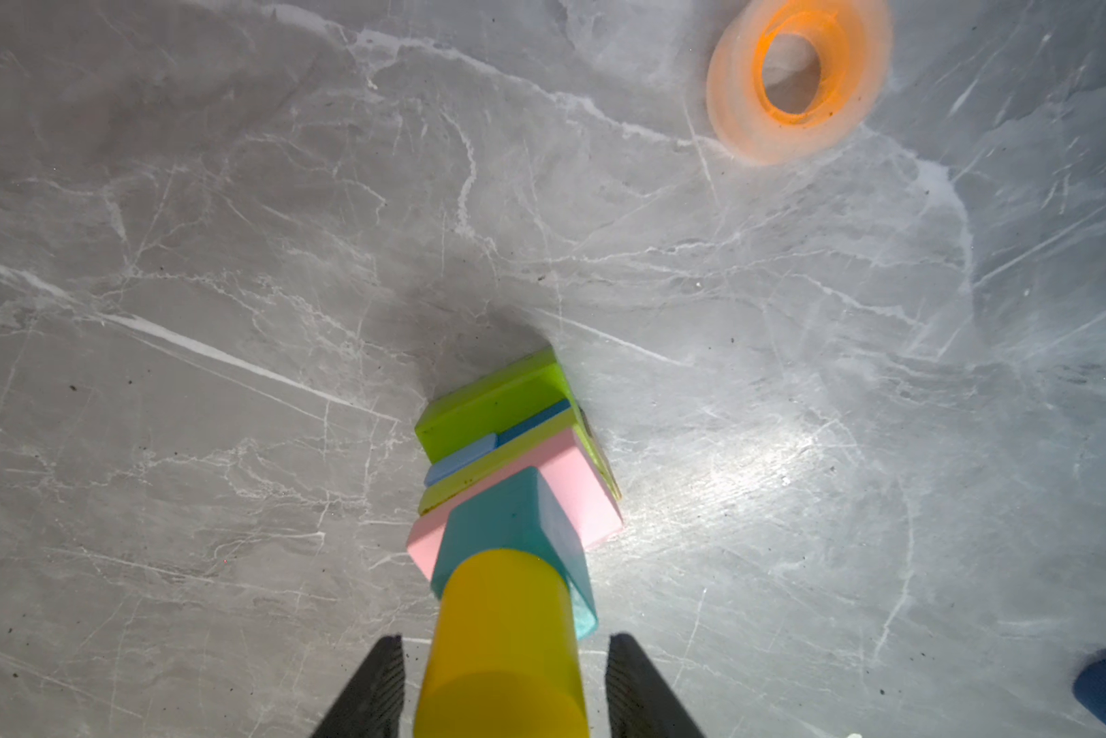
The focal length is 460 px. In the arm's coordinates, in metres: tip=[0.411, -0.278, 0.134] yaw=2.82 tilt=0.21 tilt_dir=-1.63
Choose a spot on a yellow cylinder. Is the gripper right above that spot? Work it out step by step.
Yellow cylinder: at (502, 734)
Going straight down, the gripper lands at: (501, 666)
Offset right in the picture ≈ 0.002 m
Offset up in the picture ≈ 0.005 m (measured in the arm's xy plane; from this camera angle, the point appears below the landing spot)
Picture right, in the arm's axes = (cos(yaw), sin(yaw)) = (cos(2.82), sin(2.82)) = (-0.949, 0.316)
Picture up, in the arm's axes = (-sin(yaw), cos(yaw)) = (-0.316, -0.949)
Move = offset right * picture right + offset up * picture up = 0.002 * (-0.949, 0.316) + 0.005 * (-0.316, -0.949) = (-0.003, -0.004) m
Goal = tip + move = (0.411, -0.278) + (-0.003, -0.004) = (0.408, -0.282) m
Length of the move = sqrt((-0.003)^2 + (-0.004)^2) = 0.005 m
Lined up (within 0.02 m)? 0.005 < 0.02, so yes
